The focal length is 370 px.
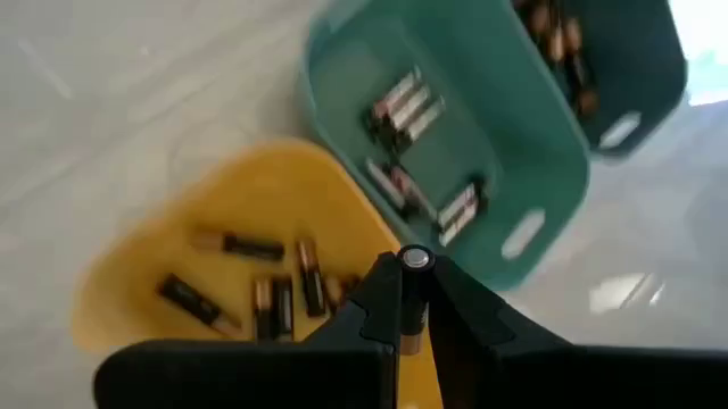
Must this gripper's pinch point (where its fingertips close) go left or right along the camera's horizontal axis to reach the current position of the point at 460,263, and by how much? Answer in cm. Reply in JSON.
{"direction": "right", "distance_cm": 4.4}

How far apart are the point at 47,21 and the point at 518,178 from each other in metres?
0.247

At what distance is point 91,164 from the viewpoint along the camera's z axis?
16.0 cm

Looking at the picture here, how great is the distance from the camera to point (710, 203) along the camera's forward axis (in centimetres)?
35.8

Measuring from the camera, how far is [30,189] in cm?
15.2

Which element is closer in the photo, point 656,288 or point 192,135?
point 192,135

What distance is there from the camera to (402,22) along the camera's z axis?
197 millimetres

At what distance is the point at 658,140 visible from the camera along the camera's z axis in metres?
0.318

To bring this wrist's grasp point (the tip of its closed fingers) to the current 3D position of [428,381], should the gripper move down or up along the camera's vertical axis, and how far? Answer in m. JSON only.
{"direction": "down", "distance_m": 0.068}

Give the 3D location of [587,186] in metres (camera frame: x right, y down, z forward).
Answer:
(0.120, -0.012, 0.198)

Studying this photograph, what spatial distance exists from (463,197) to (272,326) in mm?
132

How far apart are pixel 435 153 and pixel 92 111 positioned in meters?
0.171

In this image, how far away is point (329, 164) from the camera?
145 millimetres

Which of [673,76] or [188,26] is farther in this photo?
[673,76]

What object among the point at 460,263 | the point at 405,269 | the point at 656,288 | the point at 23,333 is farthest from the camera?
the point at 656,288

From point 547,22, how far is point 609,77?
0.206 ft

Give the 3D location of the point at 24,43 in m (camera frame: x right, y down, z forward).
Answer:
(-0.139, -0.067, 0.149)

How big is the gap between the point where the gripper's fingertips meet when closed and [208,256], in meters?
0.101

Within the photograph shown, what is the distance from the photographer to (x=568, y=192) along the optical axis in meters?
0.205

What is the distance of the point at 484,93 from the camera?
0.685 ft

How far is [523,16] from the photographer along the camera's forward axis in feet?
0.754

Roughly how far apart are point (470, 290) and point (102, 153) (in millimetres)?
167

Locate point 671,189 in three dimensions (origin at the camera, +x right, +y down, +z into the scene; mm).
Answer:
(276, -18, 330)

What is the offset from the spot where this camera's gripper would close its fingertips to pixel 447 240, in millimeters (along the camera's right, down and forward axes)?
(38, 0, 110)

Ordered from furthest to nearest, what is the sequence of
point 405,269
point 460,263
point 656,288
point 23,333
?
1. point 656,288
2. point 460,263
3. point 23,333
4. point 405,269

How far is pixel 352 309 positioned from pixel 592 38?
0.272 metres

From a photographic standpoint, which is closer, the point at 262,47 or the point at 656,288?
the point at 262,47
